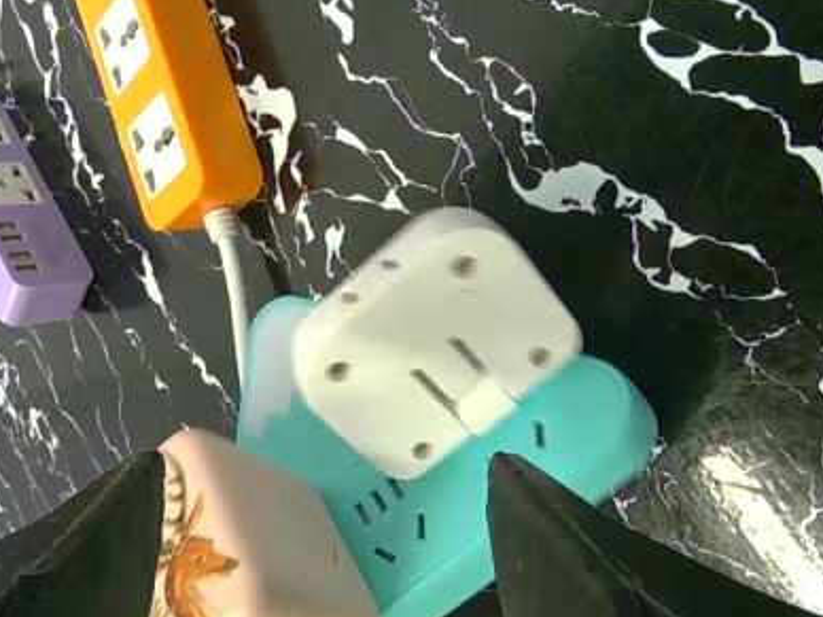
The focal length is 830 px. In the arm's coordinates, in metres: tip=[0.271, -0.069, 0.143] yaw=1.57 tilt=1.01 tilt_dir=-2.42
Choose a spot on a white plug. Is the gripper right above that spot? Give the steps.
White plug: pixel (444, 329)
Spot straight below the gripper: (559, 398)
Error right in the image ≈ -0.014 m
Error up in the image ≈ 0.018 m
Image right, in the arm's axes = (cos(yaw), sin(yaw)) = (cos(1.57), sin(1.57)) = (0.001, 1.000)
Image up, in the arm's axes = (-sin(yaw), cos(yaw)) = (-1.000, 0.001)
Move = error right × image right + error up × image up = -0.014 × (0.001, 1.000) + 0.018 × (-1.000, 0.001) = (-0.018, -0.014) m
New position = tip + move = (0.271, -0.069) + (-0.018, -0.014) = (0.253, -0.083) m
Distance to move = √((-0.018)² + (-0.014)²) = 0.023 m
Lined up (within 0.02 m)? 0.023 ≥ 0.02, so no
